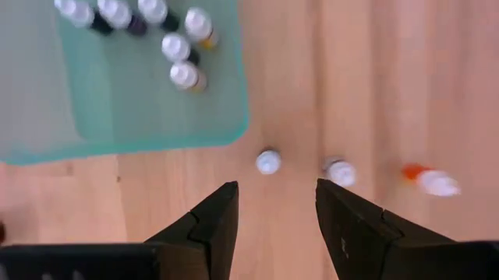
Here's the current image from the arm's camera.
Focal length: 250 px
Is the gripper more to the left than the orange-bodied bottle at (426, 179) is? Return a boolean.
Answer: True
How much reach is still needed along the approach axis to get level with the orange-bodied bottle at (426, 179)? A rough figure will do. Say it as you would aloud.
Answer: Three inches.
